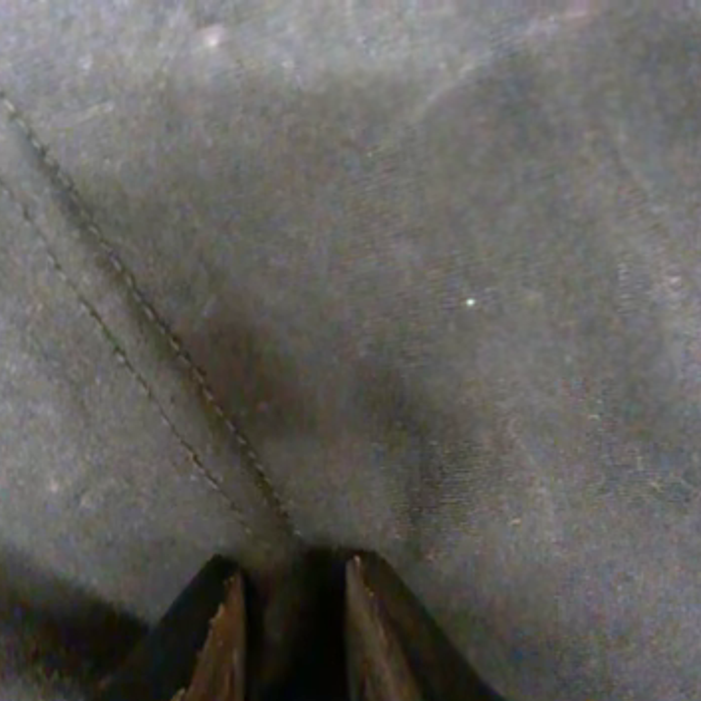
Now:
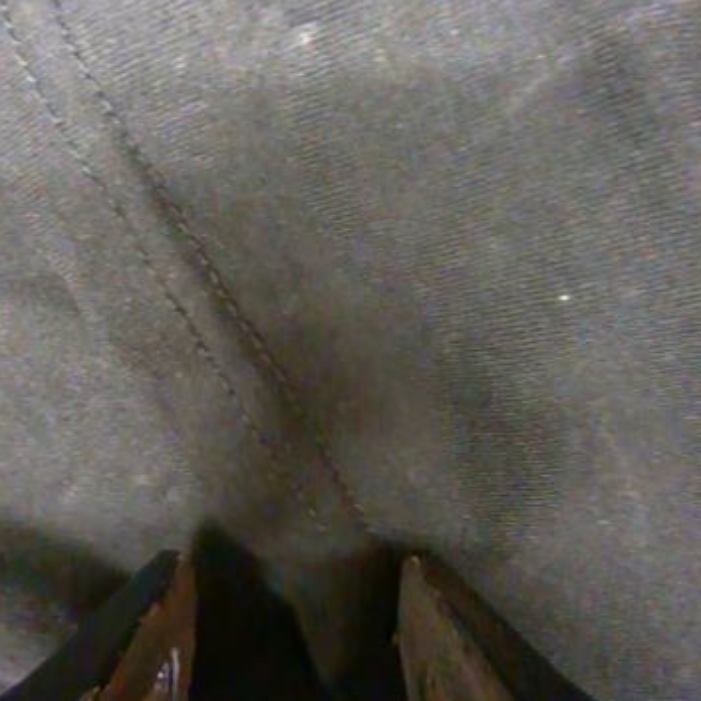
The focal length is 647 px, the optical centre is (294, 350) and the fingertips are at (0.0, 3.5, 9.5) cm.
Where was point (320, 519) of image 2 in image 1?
[247, 521]
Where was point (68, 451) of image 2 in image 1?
out of view
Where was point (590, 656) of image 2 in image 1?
[504, 650]
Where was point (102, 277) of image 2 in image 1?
[10, 282]
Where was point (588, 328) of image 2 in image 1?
[493, 331]
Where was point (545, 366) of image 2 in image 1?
[454, 368]
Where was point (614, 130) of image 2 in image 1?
[512, 139]
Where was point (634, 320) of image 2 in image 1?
[535, 323]
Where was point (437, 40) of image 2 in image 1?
[343, 47]
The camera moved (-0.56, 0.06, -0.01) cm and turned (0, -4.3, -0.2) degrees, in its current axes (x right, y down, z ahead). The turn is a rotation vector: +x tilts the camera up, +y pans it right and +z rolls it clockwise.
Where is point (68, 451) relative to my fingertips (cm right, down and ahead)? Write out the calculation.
Match in image 1: out of view, so can't triangulate
Estimated depth ≈ 9.9 cm
Right of the camera = (x - centre x) × depth / focal length = (68 - 294) × 9.9 / 647 = -3.5 cm
Down from the camera = (y - centre y) × depth / focal length = (451 - 350) × 9.9 / 647 = 1.5 cm
Offset = (right, down, depth) - fingertips = (-3.5, 1.5, 9.9) - (0.0, 3.5, 9.5) = (-3.5, -2.0, 0.4) cm
Between the fingers? maybe
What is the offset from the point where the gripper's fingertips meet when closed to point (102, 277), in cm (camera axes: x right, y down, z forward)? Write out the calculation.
Match in image 1: (10, 282)
Lens distortion: small
With the camera's turn undone = (10, 282) rotated by (0, 4.3, 0.2) degrees = (66, 283)
Disparity in x = 66 - 102 = -36 px
Pixels from centre = 66 - 294 = -228 px
Depth = (focal length × move right - pixels from centre × move ahead) / disparity = (647 × (-0.56) - (-228) × (-0.01)) / (-36) = (-362.32 - 2.28) / (-36) = -364.6 / (-36) = 10.1 cm
Right of the camera = (x - centre x) × depth / focal length = (102 - 294) × 10.1 / 647 = -3.0 cm
Down from the camera = (y - centre y) × depth / focal length = (277 - 350) × 10.1 / 647 = -1.1 cm
Offset = (right, down, depth) - fingertips = (-3.0, -1.1, 10.1) - (0.0, 3.5, 9.5) = (-3.0, -4.6, 0.6) cm
Between the fingers? no
